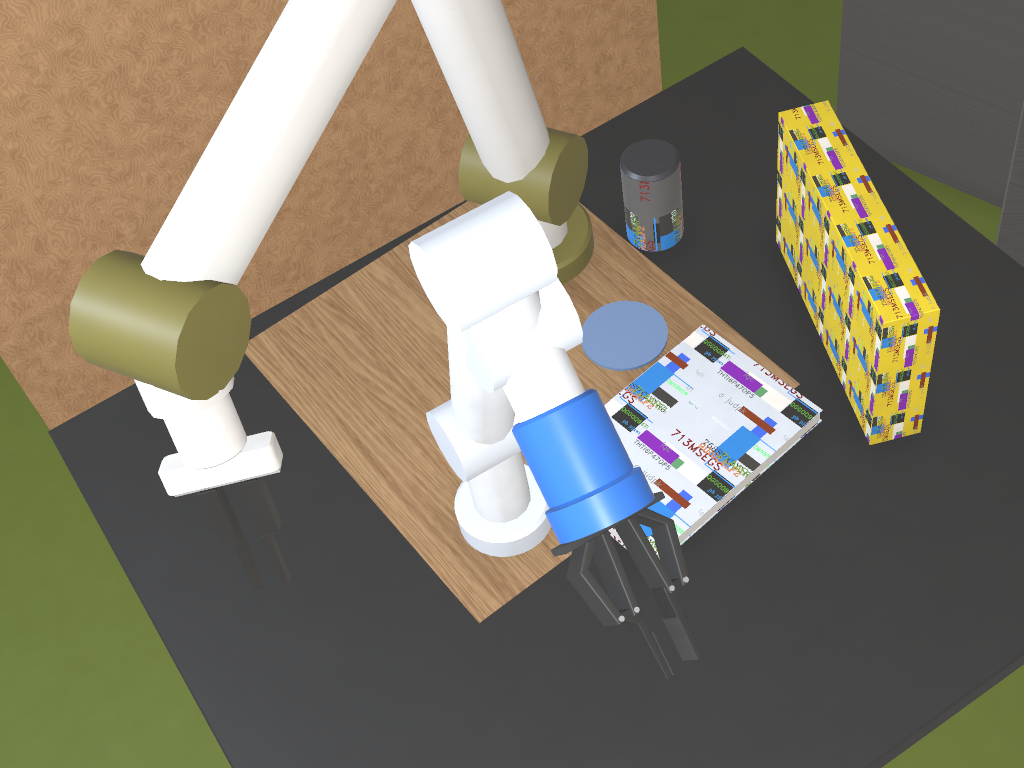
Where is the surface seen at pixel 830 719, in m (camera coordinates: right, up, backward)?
(0.287, -0.302, -1.291)

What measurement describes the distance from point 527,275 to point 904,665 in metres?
0.565

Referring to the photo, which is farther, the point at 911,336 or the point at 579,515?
the point at 911,336

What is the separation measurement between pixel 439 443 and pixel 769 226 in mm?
532

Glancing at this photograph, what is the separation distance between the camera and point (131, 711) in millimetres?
2257

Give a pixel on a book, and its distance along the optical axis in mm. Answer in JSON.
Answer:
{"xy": [706, 427], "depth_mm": 1476}

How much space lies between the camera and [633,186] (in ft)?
5.172

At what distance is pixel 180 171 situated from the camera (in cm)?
174.9

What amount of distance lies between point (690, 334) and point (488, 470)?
0.328 meters

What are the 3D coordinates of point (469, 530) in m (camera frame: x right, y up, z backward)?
(-0.042, -0.145, -1.422)

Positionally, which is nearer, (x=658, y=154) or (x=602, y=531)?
(x=602, y=531)

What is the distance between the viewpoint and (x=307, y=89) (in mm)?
1163

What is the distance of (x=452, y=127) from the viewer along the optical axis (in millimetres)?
1955

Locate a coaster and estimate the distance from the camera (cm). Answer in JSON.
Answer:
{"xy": [624, 335], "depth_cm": 158.3}

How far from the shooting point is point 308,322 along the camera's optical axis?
1.661 m

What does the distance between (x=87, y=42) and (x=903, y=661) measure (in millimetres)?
1065

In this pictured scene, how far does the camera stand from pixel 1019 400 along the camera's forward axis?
1.469m

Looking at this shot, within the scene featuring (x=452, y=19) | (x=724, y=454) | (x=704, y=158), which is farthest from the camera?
(x=704, y=158)

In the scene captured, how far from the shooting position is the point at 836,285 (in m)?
1.433
